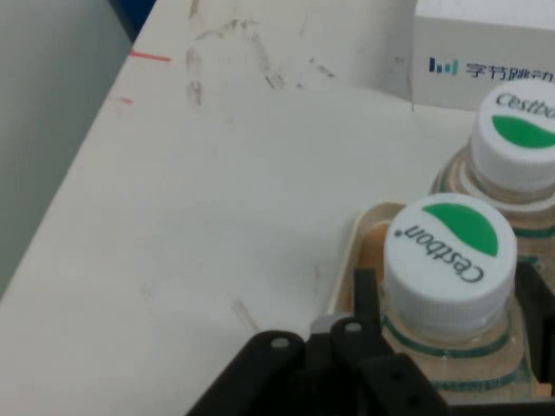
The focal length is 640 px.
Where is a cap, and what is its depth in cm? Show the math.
Pixel: (529, 125)
Opposite edges: (509, 188), (543, 81)
Apparent size = √((543 − 509)² + (188 − 81)²) = 112 px
Real size ≈ 3.9 cm
Depth = focal length × real size / apparent size = 640 × 3.9 / 112 = 22.3 cm
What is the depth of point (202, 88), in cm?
46.2
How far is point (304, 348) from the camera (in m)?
0.147
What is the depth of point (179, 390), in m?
0.364
